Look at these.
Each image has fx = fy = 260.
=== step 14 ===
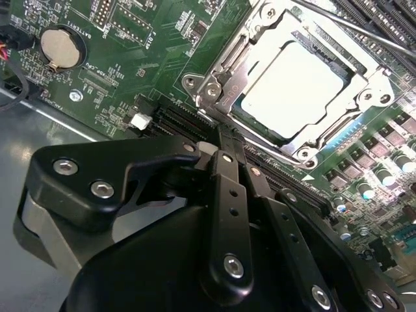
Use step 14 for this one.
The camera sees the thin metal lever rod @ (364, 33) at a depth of 12.3 cm.
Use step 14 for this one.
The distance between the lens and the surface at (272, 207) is 9.5 cm.
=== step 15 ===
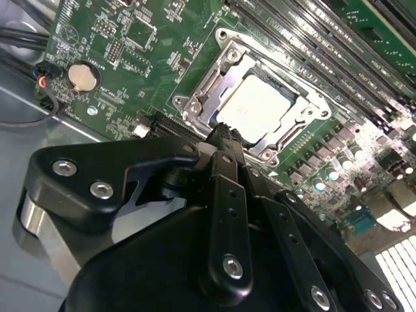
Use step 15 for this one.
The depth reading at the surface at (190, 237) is 7.4 cm.
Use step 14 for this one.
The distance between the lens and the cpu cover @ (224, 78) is 13.7 cm.
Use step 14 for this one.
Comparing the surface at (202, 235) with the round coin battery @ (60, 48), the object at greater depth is the round coin battery @ (60, 48).
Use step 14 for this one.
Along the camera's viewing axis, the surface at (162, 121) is 15.3 cm out.
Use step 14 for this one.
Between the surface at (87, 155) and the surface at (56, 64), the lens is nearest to the surface at (87, 155).
